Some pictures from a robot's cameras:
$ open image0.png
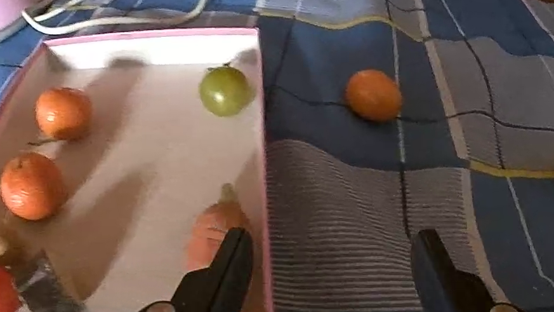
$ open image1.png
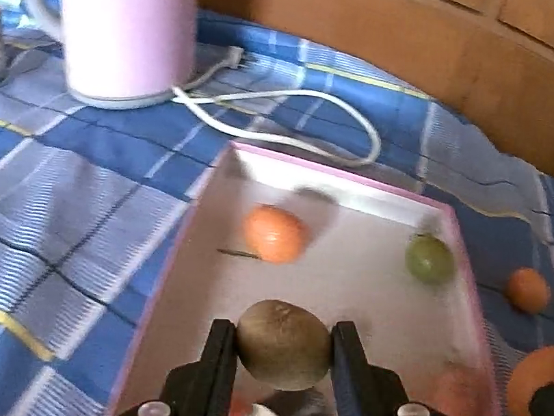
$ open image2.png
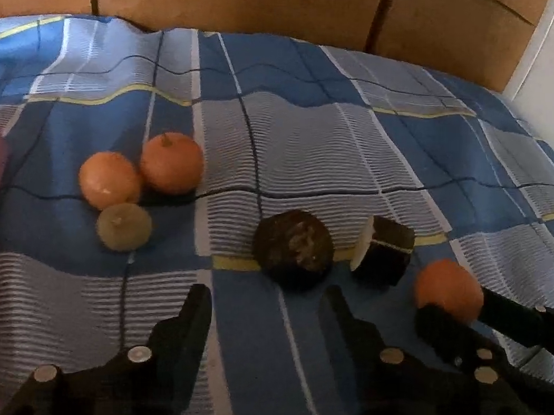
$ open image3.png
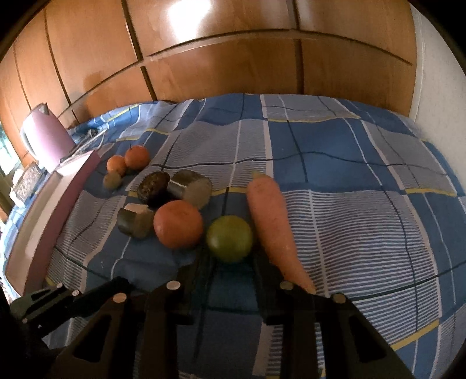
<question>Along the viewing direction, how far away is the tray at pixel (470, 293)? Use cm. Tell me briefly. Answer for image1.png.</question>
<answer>25.8 centimeters or so.</answer>
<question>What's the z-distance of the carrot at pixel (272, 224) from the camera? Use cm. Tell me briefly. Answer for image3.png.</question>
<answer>About 12.1 centimeters.</answer>
